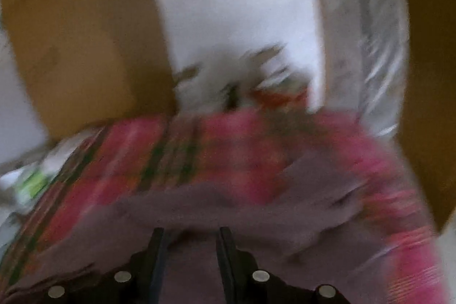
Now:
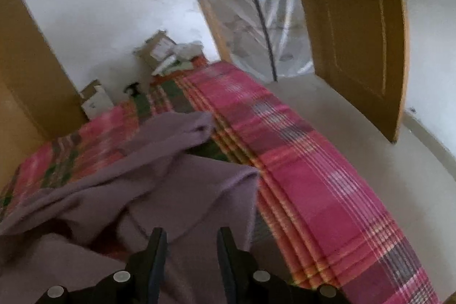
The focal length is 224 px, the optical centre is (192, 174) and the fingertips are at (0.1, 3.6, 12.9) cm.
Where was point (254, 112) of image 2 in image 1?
[386, 189]
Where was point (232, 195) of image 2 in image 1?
[376, 264]
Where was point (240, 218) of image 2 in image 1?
[377, 285]
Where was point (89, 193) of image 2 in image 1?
[277, 232]
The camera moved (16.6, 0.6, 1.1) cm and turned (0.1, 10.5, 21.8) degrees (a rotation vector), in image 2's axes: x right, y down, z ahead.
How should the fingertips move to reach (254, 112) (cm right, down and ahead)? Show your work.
Match in image 1: (386, 189)
Lens distortion: too large to triangulate
Depth ≈ 31.2 cm
Right of the camera ≈ 9.2 cm
Down from the camera ≈ -9.2 cm
Offset = (right, down, depth) - fingertips = (9.2, -9.2, 31.2) - (0.1, 3.6, 12.9) = (9.1, -12.8, 18.3) cm
If I closed now, would that point be between the fingertips? no
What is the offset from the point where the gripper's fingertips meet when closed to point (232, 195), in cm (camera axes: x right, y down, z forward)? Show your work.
Match in image 1: (376, 264)
Lens distortion: too large to triangulate
Depth ≈ 21.7 cm
Right of the camera = (x - centre x) × depth / focal length = (232 - 192) × 21.7 / 224 = 3.9 cm
Down from the camera = (y - centre y) × depth / focal length = (195 - 174) × 21.7 / 224 = 2.0 cm
Offset = (right, down, depth) - fingertips = (3.9, 2.0, 21.7) - (0.1, 3.6, 12.9) = (3.8, -1.6, 8.8) cm
If I closed now, would that point be between the fingertips? no
